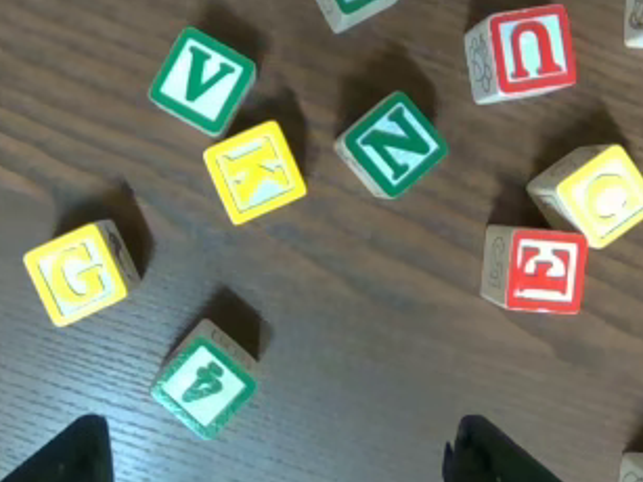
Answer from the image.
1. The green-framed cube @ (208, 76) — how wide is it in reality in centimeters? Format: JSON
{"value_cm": 3.0}
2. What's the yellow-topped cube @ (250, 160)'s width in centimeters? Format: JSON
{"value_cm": 3.1}
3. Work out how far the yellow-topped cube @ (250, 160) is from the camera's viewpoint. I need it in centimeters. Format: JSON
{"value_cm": 25.0}
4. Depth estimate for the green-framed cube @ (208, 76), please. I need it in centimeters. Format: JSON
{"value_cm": 24.8}
